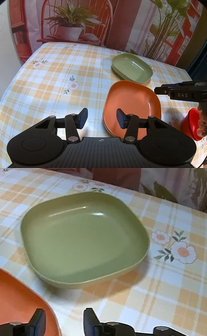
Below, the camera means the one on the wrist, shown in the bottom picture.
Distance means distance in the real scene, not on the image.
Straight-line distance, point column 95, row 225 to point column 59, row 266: 8 cm.
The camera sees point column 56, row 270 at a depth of 27 cm.
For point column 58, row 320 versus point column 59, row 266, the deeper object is point column 59, row 266.
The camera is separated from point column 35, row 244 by 29 cm.
